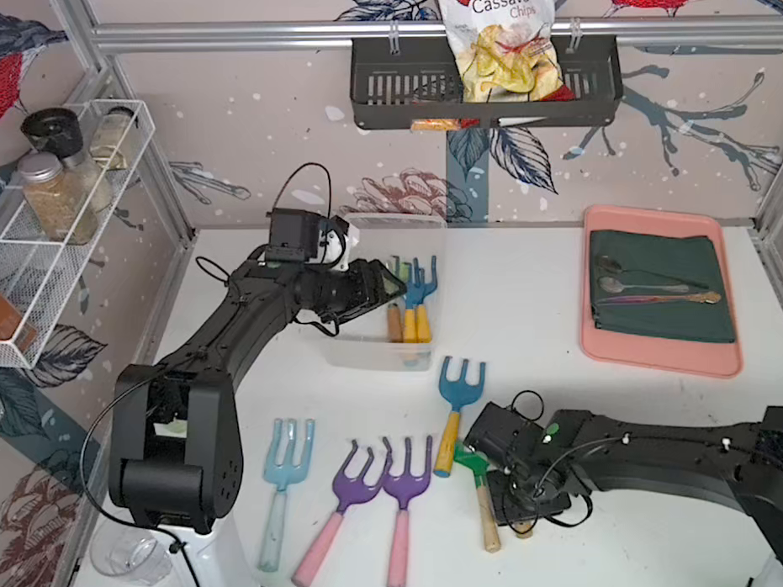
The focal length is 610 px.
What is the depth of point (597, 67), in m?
0.954
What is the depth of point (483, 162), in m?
1.199
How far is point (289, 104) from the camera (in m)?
1.087
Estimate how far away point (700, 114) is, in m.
1.123
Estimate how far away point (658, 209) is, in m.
1.259
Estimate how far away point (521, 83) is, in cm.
88.3
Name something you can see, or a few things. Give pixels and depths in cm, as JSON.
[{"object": "black lid spice jar", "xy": [56, 132], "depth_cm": 74.0}, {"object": "dark green cloth", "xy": [642, 285], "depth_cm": 113.1}, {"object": "iridescent spoon", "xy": [712, 296], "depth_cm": 110.7}, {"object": "silver lid spice jar", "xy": [67, 211], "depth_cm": 74.2}, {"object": "black wire basket", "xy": [391, 80], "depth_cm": 96.2}, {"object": "pale spice jar", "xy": [111, 142], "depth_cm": 85.8}]
